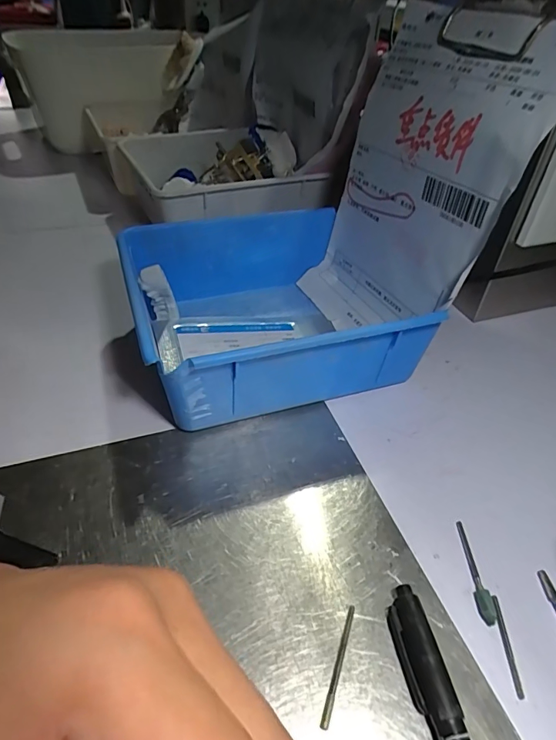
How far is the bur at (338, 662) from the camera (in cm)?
17.4
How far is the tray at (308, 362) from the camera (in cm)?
29.4
